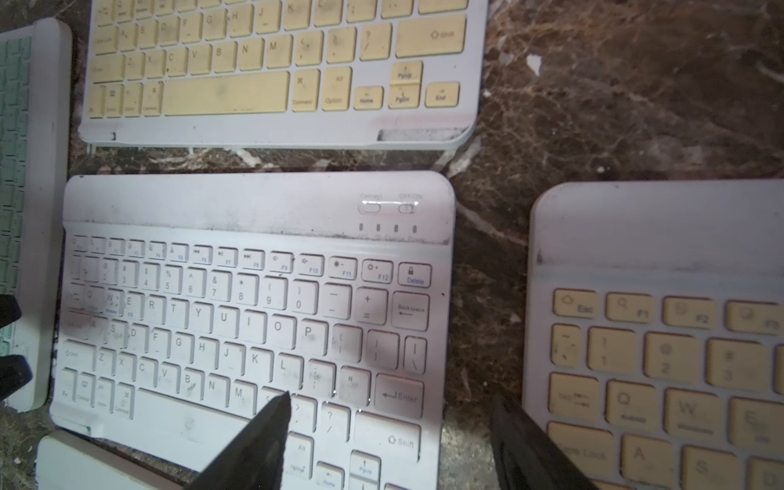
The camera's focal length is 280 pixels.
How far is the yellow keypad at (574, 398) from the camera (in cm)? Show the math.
Real size ≈ 1.5 cm
Edges: (572, 417), (577, 376)
Size in the image = sqrt((577 - 572)^2 + (417 - 376)^2) = 41 px
Distance from the camera = focal length * real size / size in the image = 280 * 1.5 / 41 = 10.2 cm
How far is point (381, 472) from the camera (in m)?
0.123
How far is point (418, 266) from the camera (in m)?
0.120
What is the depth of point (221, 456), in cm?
6.7
